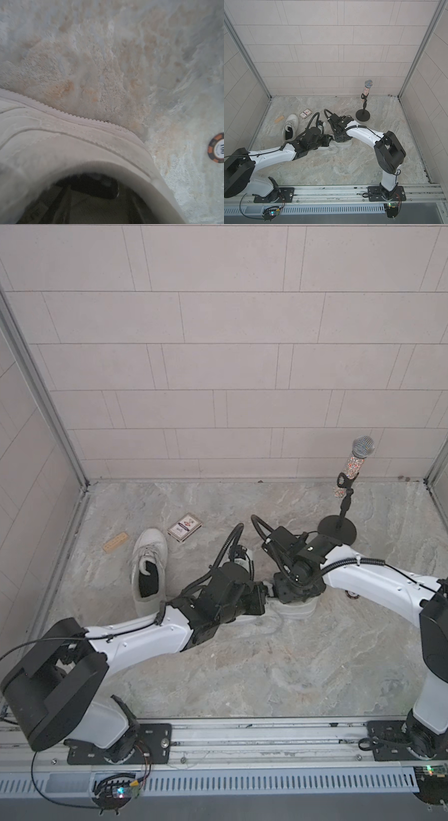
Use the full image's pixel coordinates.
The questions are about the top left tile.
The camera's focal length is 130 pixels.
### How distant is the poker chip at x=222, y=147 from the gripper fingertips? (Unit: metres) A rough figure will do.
Roughly 0.19 m.

